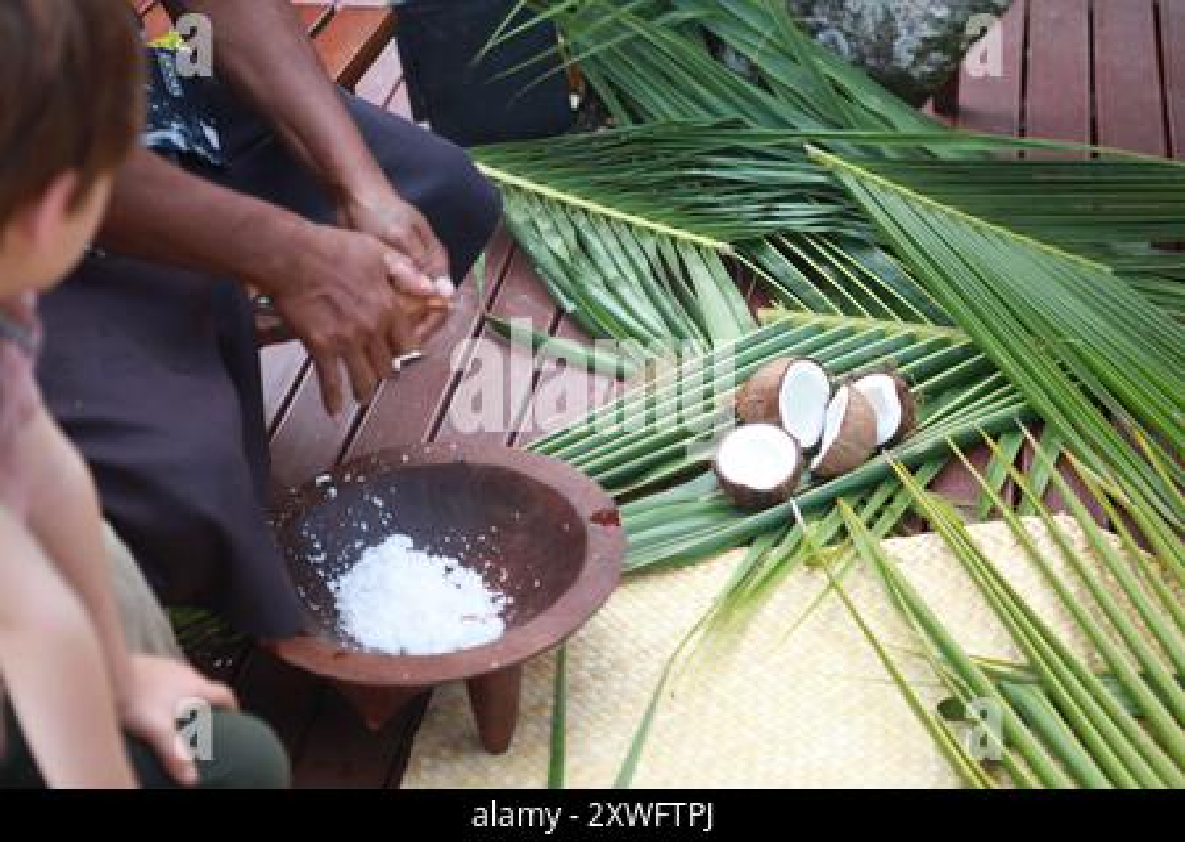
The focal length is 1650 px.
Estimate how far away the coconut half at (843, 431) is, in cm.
199.1
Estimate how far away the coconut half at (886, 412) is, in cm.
204.9
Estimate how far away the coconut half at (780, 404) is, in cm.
206.4
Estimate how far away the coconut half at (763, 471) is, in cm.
195.7
